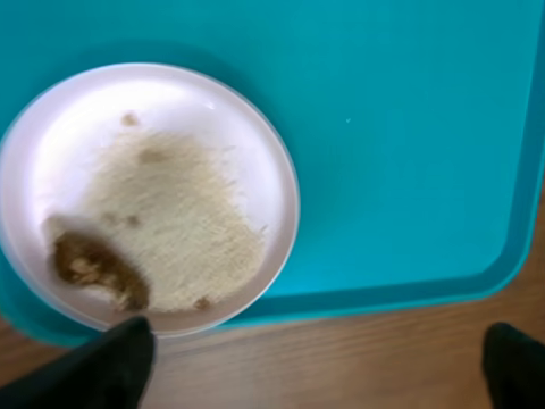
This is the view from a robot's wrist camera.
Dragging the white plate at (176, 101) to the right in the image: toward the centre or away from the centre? toward the centre
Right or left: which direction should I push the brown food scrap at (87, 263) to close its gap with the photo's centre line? right
